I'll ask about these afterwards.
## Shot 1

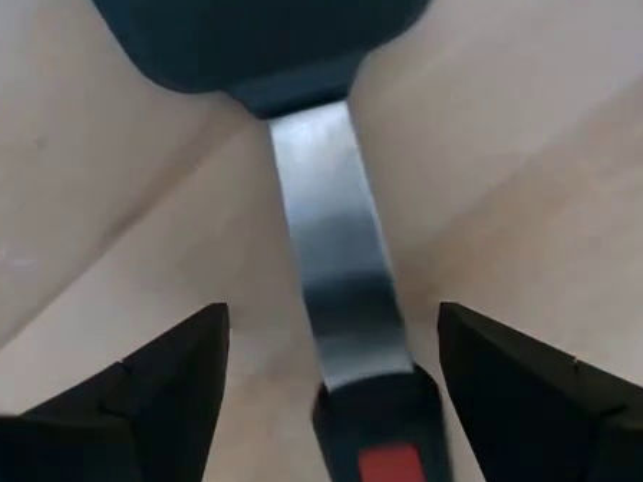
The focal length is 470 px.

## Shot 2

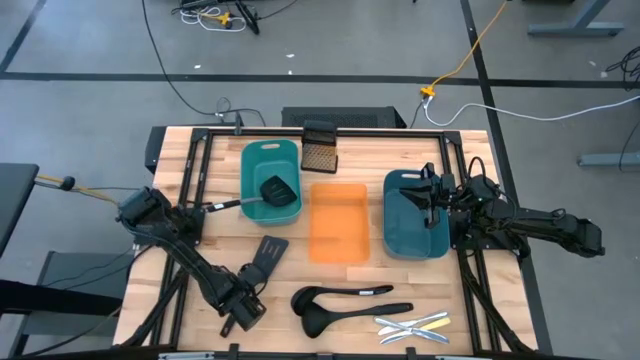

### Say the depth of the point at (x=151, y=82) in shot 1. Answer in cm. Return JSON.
{"result_cm": 9.9}

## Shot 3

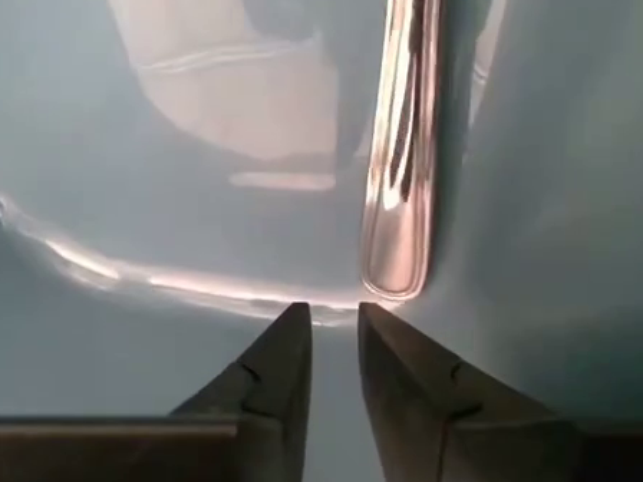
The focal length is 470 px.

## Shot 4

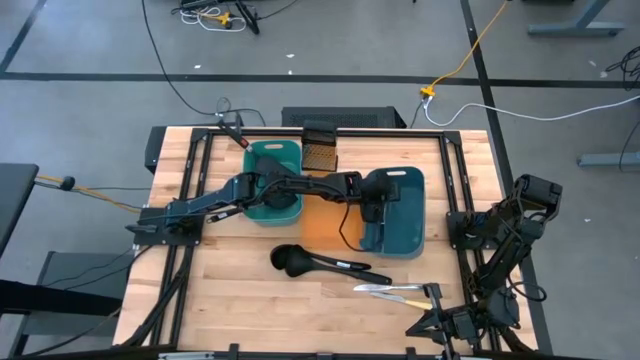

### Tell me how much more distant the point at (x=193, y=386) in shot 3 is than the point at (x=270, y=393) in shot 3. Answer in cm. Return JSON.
{"result_cm": 8.8}

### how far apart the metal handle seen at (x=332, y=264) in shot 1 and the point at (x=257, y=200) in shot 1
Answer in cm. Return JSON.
{"result_cm": 2.4}

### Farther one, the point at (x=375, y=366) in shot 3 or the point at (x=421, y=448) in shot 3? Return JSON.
{"result": "point at (x=375, y=366) in shot 3"}

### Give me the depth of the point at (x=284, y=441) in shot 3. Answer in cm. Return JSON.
{"result_cm": 5.8}

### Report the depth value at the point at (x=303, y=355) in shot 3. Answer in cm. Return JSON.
{"result_cm": 7.8}

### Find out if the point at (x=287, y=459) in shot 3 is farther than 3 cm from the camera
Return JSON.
{"result": true}

